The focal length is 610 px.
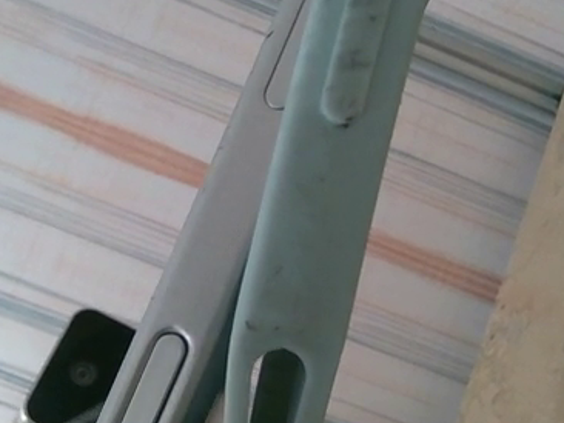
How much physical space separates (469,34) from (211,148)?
1.110 feet

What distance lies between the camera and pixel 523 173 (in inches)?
30.77

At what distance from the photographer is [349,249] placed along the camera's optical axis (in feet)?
0.207

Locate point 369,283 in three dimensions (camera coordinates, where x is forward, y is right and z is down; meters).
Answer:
(0.739, 0.106, 0.089)

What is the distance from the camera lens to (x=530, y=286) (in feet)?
2.046

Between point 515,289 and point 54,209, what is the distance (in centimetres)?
52.6

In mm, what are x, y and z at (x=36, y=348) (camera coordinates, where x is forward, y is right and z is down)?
(678, -283, 158)

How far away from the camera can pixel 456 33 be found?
0.753 m

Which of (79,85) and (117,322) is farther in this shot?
(79,85)

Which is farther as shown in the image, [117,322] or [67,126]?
[67,126]

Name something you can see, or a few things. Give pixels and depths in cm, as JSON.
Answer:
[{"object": "case", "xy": [312, 245], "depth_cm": 6.2}, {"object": "phone", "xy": [188, 308], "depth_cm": 7.0}]

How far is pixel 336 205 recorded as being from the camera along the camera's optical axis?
6.3 centimetres

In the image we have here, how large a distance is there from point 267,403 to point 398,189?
71.0 cm

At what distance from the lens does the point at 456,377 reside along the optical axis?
0.735 m

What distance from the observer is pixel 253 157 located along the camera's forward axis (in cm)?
7.2

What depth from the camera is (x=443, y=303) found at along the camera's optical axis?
74.7 centimetres

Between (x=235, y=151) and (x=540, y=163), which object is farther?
(x=540, y=163)

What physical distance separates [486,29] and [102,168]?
48.0 centimetres
